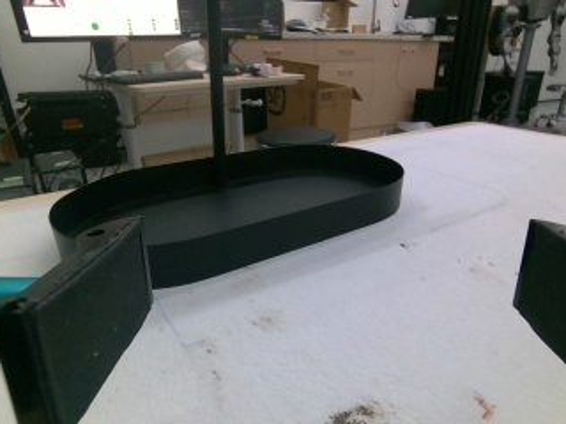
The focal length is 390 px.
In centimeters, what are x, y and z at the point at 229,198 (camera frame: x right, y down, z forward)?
(-5.1, -1.3, 36.6)

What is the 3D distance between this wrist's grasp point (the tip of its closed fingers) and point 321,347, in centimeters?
9.7

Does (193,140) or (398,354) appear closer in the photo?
(398,354)

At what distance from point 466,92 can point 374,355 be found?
152.5cm

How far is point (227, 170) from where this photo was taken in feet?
1.287

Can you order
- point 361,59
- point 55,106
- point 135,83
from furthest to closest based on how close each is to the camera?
point 361,59, point 55,106, point 135,83

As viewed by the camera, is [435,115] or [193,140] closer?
[193,140]

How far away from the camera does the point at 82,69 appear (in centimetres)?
265.3

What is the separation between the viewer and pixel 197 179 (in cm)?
38.1

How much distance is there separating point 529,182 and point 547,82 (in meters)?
4.694

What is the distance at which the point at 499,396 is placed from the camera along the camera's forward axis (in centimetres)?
16.0

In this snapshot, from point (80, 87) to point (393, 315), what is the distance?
3014 mm

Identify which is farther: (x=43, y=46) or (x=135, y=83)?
(x=43, y=46)

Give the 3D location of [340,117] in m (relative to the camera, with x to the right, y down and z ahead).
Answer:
(0.363, -0.595, 2.409)

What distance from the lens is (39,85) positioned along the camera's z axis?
101.21 inches

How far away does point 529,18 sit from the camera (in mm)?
2897

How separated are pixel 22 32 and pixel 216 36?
140.3 centimetres

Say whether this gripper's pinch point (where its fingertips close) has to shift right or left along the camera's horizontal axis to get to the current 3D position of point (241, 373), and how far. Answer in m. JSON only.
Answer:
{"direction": "left", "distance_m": 0.032}

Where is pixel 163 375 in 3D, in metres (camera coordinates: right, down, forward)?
(-0.054, 0.074, 0.174)

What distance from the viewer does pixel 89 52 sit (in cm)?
263.9

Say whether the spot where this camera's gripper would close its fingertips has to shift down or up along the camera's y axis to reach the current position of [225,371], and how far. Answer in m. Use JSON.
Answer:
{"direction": "down", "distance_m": 0.066}

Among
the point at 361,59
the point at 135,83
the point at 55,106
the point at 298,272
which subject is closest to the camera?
the point at 298,272

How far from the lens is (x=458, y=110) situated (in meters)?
1.476

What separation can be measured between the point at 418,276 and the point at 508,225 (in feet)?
0.408

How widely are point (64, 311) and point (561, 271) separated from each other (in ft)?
0.316

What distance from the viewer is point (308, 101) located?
232.3 cm

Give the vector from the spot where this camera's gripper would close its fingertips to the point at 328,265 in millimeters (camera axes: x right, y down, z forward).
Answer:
(17, 29, 143)
